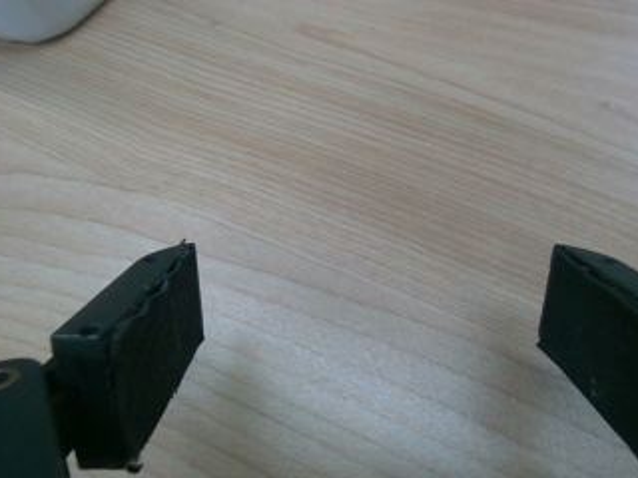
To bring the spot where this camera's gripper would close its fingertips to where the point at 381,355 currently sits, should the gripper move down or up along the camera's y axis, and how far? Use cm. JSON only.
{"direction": "down", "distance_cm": 2.4}

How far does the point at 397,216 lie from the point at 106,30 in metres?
0.149

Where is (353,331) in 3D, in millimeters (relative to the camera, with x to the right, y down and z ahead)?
(9, 25, 116)

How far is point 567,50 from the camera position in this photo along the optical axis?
0.522 feet

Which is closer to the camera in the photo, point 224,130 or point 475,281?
point 475,281

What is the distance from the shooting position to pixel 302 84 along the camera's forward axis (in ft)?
0.526

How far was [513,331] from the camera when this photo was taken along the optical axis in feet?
0.370

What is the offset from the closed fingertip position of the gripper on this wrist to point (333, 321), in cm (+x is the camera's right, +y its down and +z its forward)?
(-0.9, 1.6, 0.6)

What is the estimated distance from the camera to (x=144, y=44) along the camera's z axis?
0.583 feet

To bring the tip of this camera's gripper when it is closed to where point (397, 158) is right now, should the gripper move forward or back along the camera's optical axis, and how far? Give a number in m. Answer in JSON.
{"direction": "forward", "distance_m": 0.030}

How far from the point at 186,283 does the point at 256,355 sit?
0.037m

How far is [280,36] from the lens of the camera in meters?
0.174

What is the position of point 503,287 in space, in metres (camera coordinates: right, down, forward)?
(0.051, 0.014, 0.118)

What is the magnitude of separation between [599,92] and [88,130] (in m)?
0.182

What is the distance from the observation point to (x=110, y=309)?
67 mm

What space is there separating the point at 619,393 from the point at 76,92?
19.1 centimetres

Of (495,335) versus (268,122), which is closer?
(495,335)

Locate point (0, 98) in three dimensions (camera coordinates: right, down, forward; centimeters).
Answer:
(-12.1, -5.4, 16.9)

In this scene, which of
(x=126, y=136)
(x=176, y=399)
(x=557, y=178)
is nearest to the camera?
(x=176, y=399)

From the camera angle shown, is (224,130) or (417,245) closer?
(417,245)

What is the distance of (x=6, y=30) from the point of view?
17.3cm

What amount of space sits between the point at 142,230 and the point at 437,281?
0.090 meters

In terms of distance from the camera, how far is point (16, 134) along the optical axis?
159 millimetres

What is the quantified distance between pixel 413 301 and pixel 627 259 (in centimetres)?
6.2

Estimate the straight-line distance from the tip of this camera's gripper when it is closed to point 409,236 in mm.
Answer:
23

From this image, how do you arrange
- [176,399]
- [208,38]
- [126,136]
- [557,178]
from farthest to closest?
[208,38]
[126,136]
[557,178]
[176,399]

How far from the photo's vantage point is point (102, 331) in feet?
0.201
